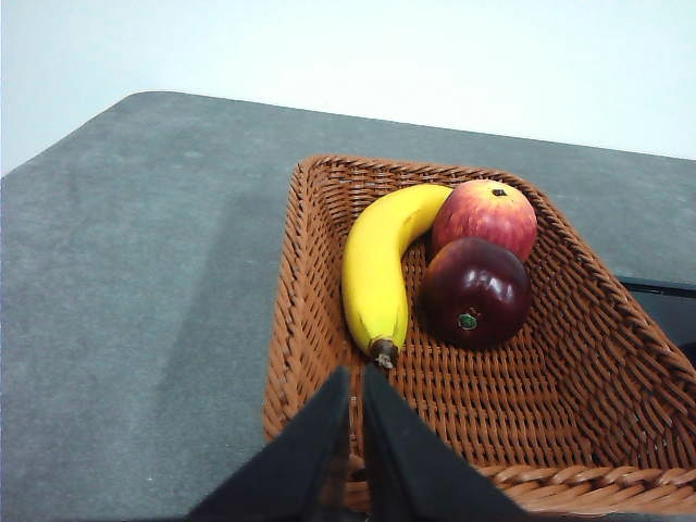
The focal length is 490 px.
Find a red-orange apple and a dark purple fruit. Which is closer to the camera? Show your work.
Red-orange apple: at (486, 209), depth ≈ 31.9 cm
Dark purple fruit: at (476, 288), depth ≈ 27.4 cm
Comparison: 27.4 < 31.9
Closer: dark purple fruit
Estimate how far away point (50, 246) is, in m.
0.348
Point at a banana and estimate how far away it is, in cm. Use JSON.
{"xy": [373, 287], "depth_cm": 27.6}
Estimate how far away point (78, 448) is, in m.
0.223
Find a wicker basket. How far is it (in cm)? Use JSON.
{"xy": [573, 413], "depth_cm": 26.8}
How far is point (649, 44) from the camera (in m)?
0.651
